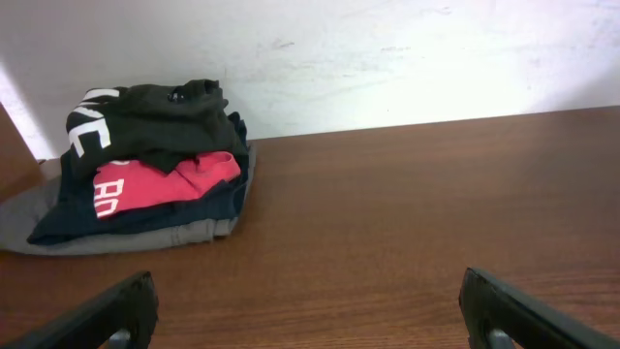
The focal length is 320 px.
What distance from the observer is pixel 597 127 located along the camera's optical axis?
1.756ft

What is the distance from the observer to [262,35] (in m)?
0.533

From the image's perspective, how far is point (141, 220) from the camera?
361 mm

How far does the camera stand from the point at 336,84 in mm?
576

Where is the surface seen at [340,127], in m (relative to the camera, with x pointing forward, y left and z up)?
(0.618, -0.058, 0.094)

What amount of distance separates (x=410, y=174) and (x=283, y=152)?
0.222 meters

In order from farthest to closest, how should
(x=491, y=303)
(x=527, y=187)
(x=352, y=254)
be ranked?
(x=527, y=187) → (x=352, y=254) → (x=491, y=303)

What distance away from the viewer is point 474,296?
8.8 cm

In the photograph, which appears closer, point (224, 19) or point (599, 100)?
point (224, 19)

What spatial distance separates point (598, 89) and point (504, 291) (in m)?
0.732

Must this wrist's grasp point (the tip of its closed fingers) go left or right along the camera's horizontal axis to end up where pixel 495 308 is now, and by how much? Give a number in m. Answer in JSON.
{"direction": "right", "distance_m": 0.047}

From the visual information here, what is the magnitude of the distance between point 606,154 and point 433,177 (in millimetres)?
263

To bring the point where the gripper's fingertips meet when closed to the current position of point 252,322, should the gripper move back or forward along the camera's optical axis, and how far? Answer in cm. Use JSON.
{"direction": "forward", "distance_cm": 18.0}

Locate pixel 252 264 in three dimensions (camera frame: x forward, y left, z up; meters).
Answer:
(0.337, 0.063, -0.095)

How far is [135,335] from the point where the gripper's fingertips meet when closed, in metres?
0.049

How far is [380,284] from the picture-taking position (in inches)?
11.73

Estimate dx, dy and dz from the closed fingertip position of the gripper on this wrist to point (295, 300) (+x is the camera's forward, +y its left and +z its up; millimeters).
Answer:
(196, 13, -82)

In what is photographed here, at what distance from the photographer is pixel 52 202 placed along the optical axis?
1.302 feet

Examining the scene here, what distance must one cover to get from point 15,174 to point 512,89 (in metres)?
0.940

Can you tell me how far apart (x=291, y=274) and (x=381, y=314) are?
0.096 m

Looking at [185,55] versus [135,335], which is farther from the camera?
[185,55]

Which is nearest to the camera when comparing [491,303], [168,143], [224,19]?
[491,303]

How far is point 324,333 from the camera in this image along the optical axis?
0.262 m

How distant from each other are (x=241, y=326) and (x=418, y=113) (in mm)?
494

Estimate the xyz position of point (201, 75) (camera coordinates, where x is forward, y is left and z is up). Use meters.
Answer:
(0.565, 0.198, 0.181)

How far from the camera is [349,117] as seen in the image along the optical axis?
0.608 m

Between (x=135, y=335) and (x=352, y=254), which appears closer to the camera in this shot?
(x=135, y=335)
